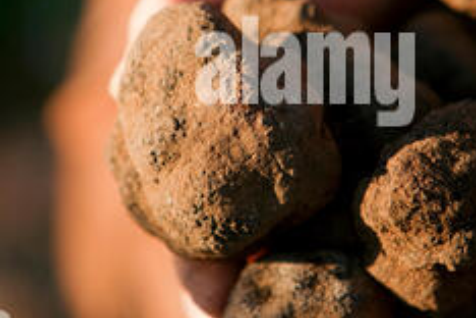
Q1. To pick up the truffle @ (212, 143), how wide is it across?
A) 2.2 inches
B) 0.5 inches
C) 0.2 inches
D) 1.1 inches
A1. A)

